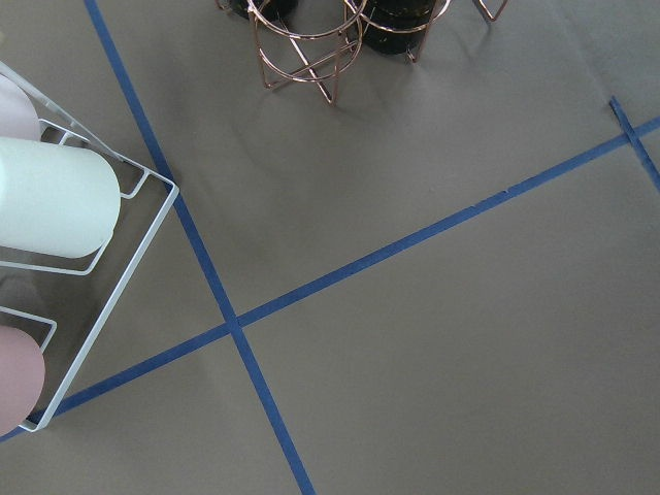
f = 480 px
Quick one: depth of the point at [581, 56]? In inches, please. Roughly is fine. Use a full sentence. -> The estimated depth of the point at [581, 56] from the camera is 18 inches.
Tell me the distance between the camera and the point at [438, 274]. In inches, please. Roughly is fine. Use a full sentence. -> Relative to the camera, the point at [438, 274] sits at a depth of 16 inches.
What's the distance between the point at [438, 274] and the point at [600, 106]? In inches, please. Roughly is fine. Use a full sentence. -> distance from the point at [438, 274] to the point at [600, 106] is roughly 9 inches
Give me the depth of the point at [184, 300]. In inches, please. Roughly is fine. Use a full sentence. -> From the viewpoint of this photo, the point at [184, 300] is 16 inches away.
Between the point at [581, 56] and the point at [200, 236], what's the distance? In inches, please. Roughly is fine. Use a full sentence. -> The distance from the point at [581, 56] to the point at [200, 236] is 15 inches.
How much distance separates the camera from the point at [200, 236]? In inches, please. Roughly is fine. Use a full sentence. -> The camera is separated from the point at [200, 236] by 16 inches.
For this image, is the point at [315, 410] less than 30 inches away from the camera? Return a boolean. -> True
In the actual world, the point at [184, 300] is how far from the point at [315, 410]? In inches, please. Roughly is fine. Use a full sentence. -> The distance from the point at [184, 300] to the point at [315, 410] is 6 inches.
